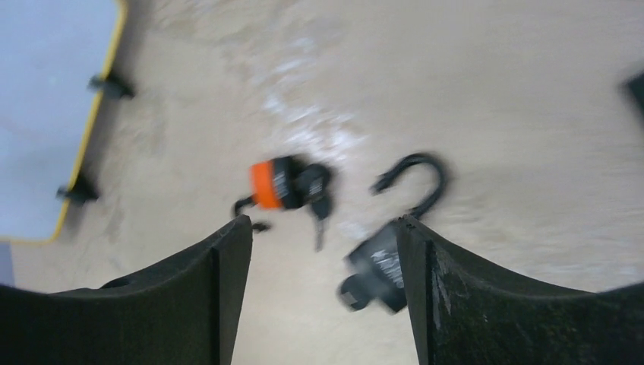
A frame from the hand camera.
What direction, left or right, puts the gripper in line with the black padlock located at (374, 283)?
Right
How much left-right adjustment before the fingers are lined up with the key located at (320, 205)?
0.4 centimetres left
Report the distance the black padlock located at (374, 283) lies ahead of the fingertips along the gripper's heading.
Around 1.6 centimetres
